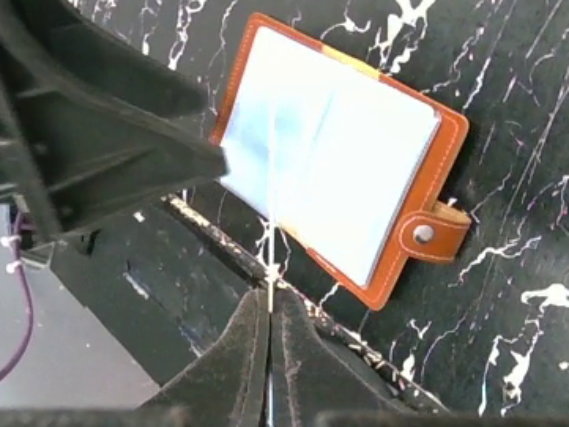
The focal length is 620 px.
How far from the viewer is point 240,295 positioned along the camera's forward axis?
39.9 centimetres

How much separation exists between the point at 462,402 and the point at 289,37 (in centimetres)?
21.3

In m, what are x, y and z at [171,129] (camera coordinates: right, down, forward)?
(-0.048, -0.035, 0.263)

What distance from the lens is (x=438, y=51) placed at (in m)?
0.29

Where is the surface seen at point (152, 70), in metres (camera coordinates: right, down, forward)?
(-0.072, -0.077, 0.334)

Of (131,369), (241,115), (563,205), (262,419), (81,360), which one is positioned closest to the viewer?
(262,419)

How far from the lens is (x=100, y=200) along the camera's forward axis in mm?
267

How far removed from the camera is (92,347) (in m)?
0.51

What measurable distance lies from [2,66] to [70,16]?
9.7 centimetres

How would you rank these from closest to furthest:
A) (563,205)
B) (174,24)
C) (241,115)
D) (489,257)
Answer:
(563,205)
(489,257)
(241,115)
(174,24)

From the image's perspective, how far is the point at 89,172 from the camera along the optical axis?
25.5cm

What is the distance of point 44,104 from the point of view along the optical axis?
23.8 cm

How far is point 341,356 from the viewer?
34.3cm

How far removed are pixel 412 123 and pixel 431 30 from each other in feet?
0.15

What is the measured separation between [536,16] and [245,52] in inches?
6.71

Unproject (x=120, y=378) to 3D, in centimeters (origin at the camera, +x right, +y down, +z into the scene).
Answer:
(-13.1, 13.2, 48.8)

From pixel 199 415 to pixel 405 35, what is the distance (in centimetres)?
26.6

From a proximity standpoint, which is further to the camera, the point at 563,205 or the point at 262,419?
the point at 563,205

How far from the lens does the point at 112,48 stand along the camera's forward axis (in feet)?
1.06

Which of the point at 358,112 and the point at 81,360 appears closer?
the point at 358,112

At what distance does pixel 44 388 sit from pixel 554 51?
51.9cm

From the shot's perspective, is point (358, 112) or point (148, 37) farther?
point (148, 37)

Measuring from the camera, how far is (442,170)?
0.28 meters
